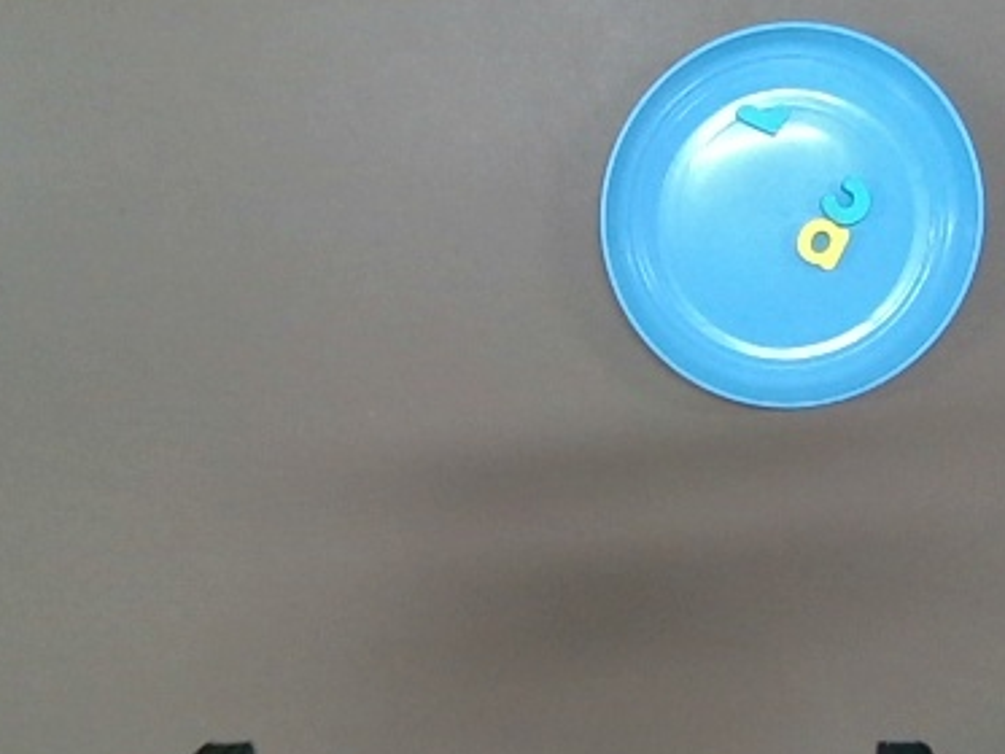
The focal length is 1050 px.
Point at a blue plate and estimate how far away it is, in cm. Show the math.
Position in the image: (793, 222)
Endpoints: (620, 301), (962, 130)
Apparent size = sqrt((962 - 620)**2 + (301 - 130)**2) = 382 px
Physical size ~ 19.5 cm
Depth = focal length * physical size / apparent size = 1050 * 19.5 / 382 = 53.6 cm
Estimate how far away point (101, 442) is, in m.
0.584
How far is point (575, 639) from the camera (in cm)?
59.8
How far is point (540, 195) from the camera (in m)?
0.560
